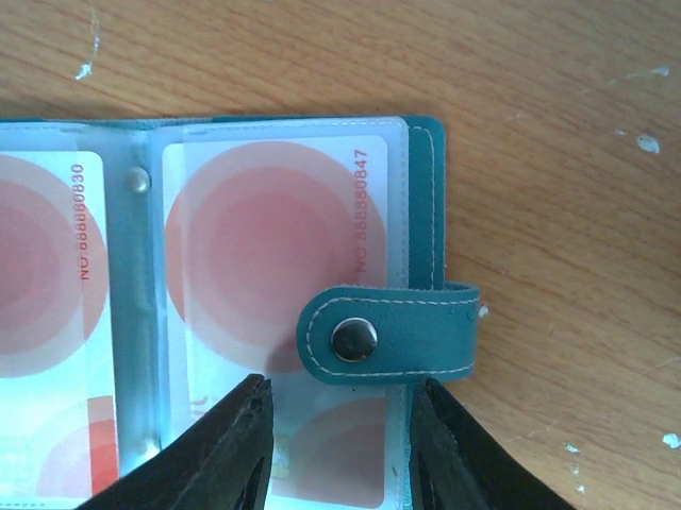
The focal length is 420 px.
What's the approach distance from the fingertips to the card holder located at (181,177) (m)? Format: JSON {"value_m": 0.02}
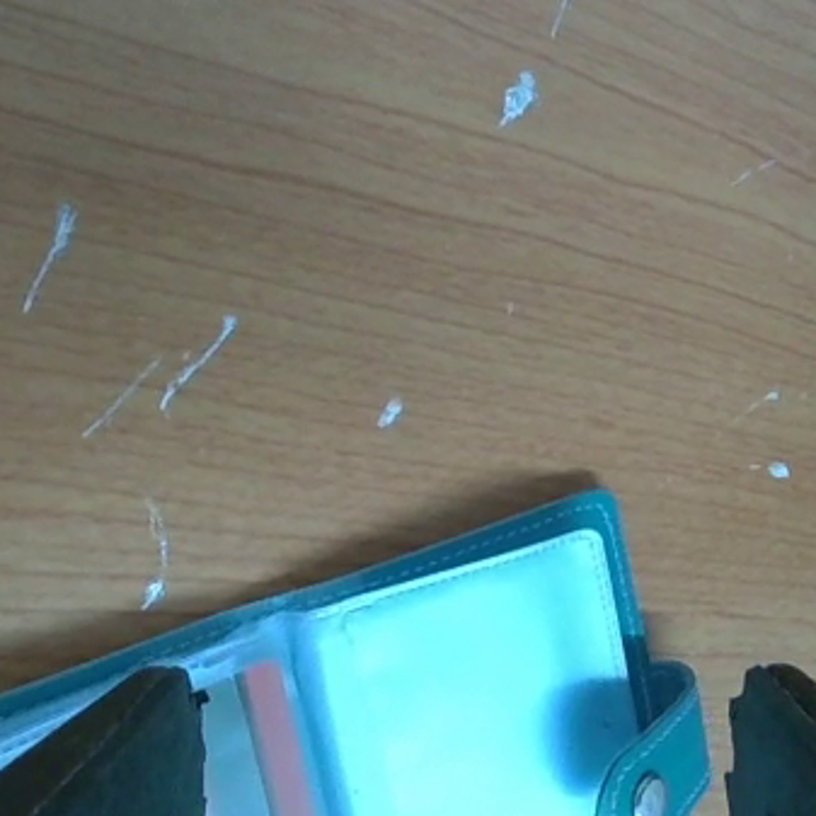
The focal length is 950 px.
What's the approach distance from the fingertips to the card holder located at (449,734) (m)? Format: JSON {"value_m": 0.06}
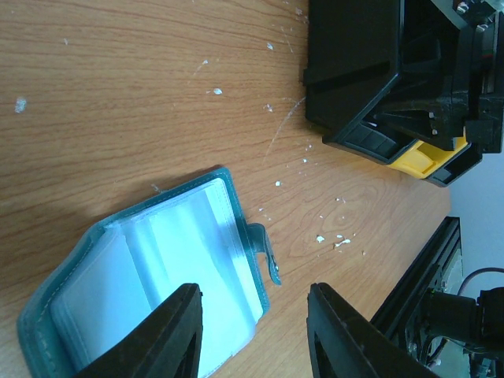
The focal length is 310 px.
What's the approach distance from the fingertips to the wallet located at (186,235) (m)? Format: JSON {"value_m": 0.06}
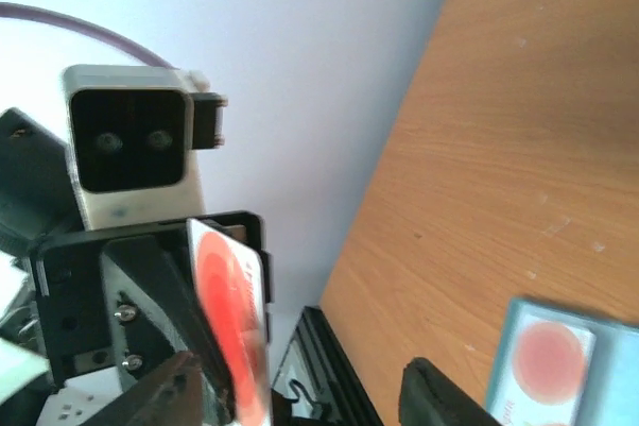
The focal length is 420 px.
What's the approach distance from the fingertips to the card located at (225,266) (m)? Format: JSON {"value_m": 0.02}
